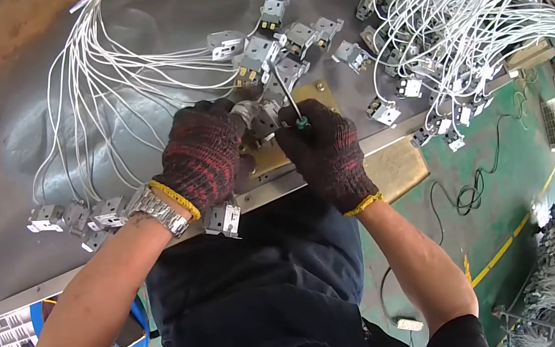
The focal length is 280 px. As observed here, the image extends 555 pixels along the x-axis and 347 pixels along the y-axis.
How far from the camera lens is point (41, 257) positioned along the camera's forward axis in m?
0.295

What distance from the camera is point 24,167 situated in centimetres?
30.8

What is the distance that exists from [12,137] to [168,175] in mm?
348

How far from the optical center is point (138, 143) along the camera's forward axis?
35.1cm

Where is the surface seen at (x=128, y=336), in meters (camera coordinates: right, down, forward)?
(-0.302, 0.343, 0.453)

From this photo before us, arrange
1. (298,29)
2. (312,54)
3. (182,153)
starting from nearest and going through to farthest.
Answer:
(182,153), (298,29), (312,54)

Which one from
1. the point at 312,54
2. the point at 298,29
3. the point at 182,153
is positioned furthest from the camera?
the point at 312,54

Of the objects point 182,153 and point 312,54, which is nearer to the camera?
point 182,153

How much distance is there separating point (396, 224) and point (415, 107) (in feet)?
0.916

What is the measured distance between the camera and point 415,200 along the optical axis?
1.278 metres

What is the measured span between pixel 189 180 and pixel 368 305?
4.196 feet

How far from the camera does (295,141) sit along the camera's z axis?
31.4 centimetres

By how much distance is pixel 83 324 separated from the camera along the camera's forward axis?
17.8 cm

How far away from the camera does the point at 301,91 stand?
41.6 cm

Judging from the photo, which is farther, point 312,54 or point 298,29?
point 312,54

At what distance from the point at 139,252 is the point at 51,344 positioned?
0.134 meters

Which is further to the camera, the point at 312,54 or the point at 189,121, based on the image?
the point at 312,54

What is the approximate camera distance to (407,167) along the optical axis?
50.11 inches

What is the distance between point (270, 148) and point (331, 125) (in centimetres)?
12.1

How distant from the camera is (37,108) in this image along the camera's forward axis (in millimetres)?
326

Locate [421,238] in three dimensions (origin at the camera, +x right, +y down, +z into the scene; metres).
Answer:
(0.180, 0.073, 0.303)

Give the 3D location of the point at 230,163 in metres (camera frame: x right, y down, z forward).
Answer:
(-0.047, -0.011, 0.281)

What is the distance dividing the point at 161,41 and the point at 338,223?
1.383ft
